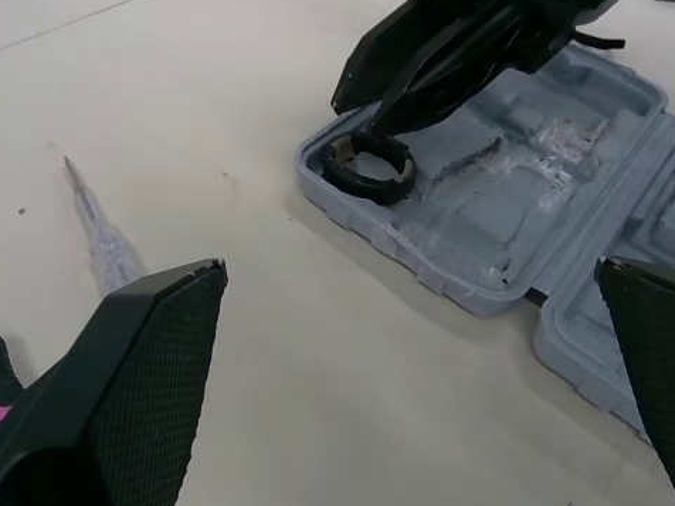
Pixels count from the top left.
**Using depth, how far is the surface at (108, 325) from the surface at (111, 192)?**
About 20.5 cm.

**From the surface at (407, 125), how far is the surface at (341, 304)?**
About 7.7 cm.

**What's the z-distance of the surface at (108, 325) from the camera?**
About 7.1 cm.

